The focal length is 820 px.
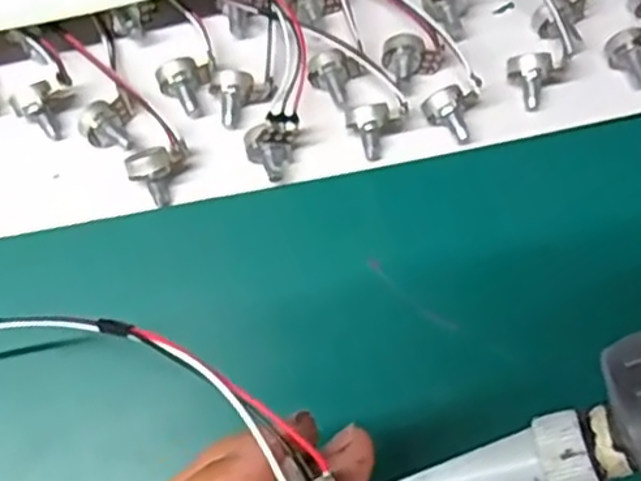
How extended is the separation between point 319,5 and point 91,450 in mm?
187

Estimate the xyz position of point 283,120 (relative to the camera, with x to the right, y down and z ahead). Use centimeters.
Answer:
(-1.4, -4.4, 29.7)

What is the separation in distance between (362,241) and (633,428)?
17.8cm

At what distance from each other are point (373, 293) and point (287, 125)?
0.227 ft

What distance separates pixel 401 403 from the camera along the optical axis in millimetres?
286

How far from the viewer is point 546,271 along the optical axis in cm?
30.5

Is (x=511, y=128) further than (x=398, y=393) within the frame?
Yes

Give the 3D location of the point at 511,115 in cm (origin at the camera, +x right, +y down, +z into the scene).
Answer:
(7.4, -4.9, 32.3)

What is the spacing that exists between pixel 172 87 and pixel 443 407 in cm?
15.2

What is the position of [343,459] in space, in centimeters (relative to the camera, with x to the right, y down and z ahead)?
(0.5, 5.1, 19.3)

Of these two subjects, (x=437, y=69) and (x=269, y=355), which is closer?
(x=269, y=355)

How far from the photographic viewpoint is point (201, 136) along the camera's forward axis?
309 mm

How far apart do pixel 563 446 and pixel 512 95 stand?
0.207 metres

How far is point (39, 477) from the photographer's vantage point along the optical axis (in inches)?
10.75

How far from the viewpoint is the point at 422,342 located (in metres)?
0.294

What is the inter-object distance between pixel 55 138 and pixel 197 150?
55 mm

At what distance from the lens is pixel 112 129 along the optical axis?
0.980 feet

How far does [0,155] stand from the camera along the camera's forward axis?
0.304 m

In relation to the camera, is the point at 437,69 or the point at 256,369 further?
the point at 437,69

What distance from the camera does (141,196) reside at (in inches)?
11.92

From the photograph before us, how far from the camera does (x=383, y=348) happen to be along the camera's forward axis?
295 mm
